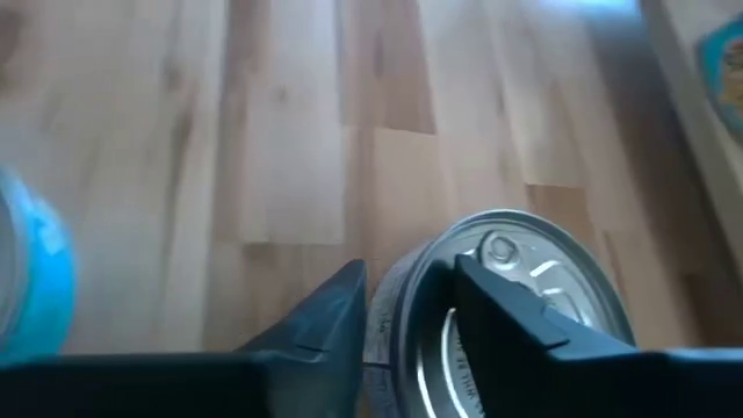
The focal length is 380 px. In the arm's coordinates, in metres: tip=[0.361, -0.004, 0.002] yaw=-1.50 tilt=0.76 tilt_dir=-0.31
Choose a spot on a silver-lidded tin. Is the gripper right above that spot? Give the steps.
Silver-lidded tin: pixel (419, 383)
Spot straight below the gripper: (415, 274)
Error right in the picture ≈ -0.006 m
Error up in the picture ≈ -0.028 m
Picture right, in the arm's axes = (cos(yaw), sin(yaw)) = (cos(-1.50), sin(-1.50)) = (0.071, -0.997)
Picture up, in the arm's axes = (-sin(yaw), cos(yaw)) = (0.997, 0.071)
Move = error right * picture right + error up * picture up = -0.006 * (0.071, -0.997) + (-0.028) * (0.997, 0.071) = (-0.028, 0.004) m
Goal = tip + move = (0.361, -0.004) + (-0.028, 0.004) = (0.333, 0.000) m
Distance to move = sqrt((-0.028)^2 + 0.004^2) = 0.028 m
Lined up (within 0.02 m)? 0.028 >= 0.02, so no
